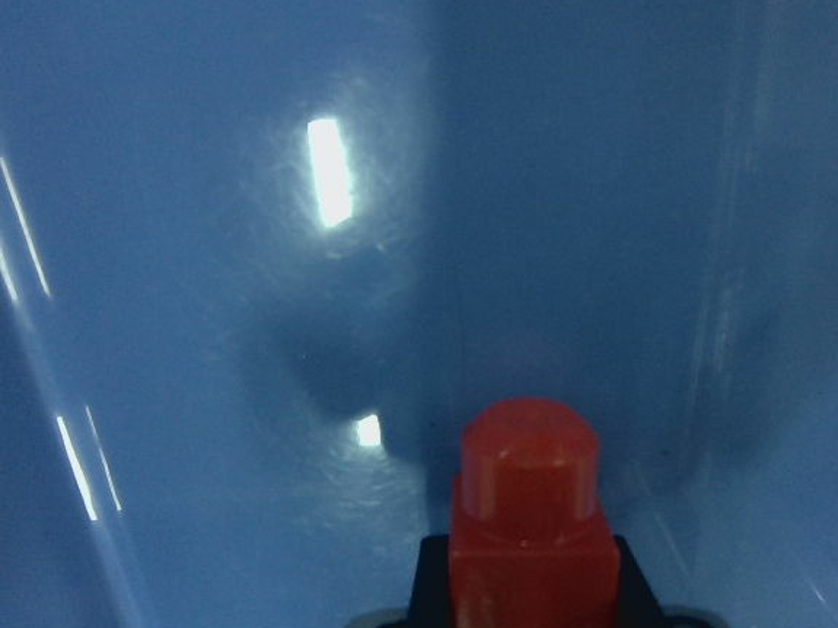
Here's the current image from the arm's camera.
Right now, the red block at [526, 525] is 1.8 in from the gripper tips.
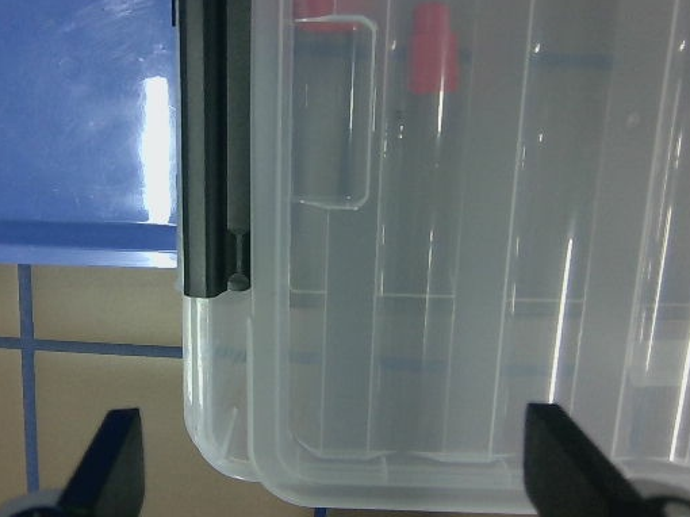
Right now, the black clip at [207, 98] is 6.0 in from the gripper tips.
